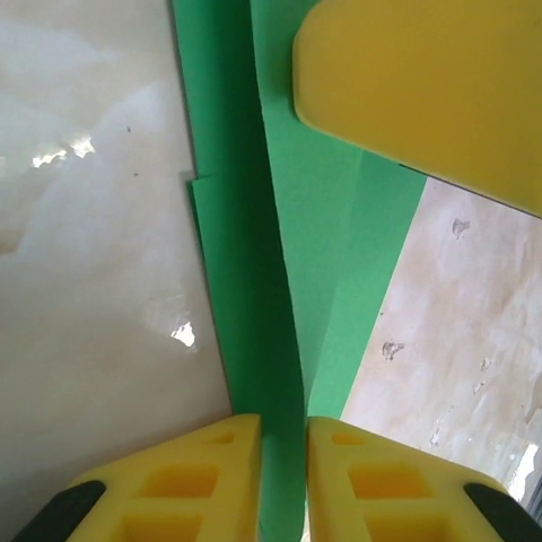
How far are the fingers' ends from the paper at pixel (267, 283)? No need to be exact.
approximately 33 millimeters
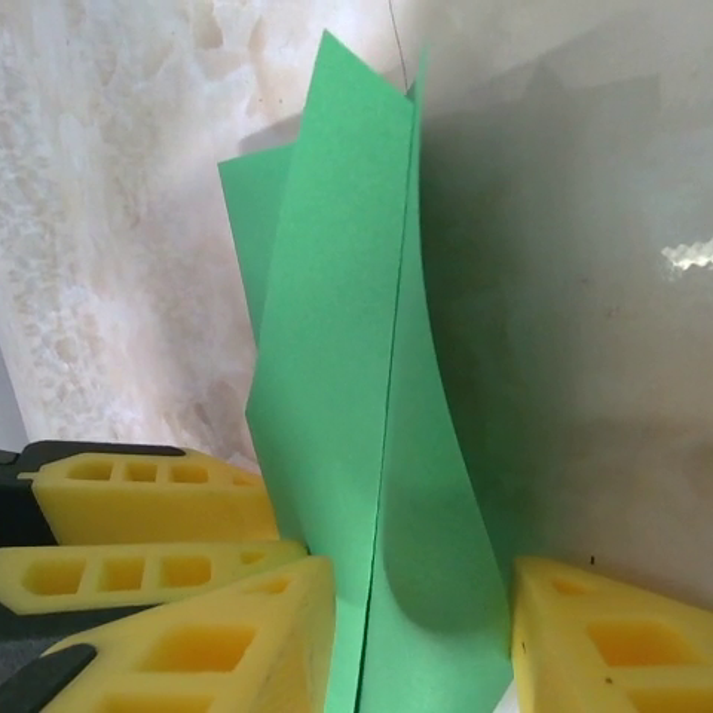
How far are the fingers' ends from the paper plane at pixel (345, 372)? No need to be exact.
approximately 37 millimeters
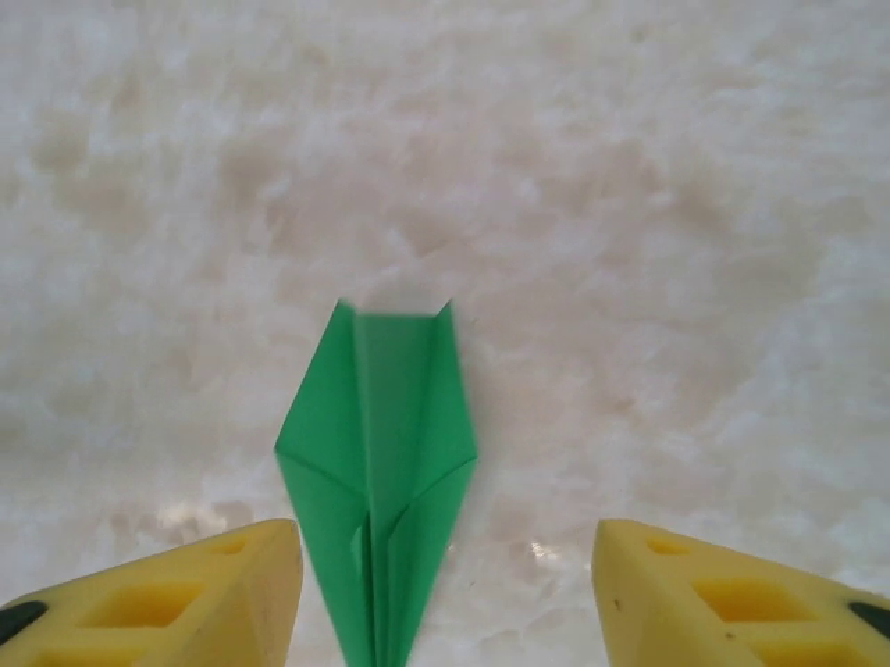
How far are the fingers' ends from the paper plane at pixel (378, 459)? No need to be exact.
approximately 197 millimeters
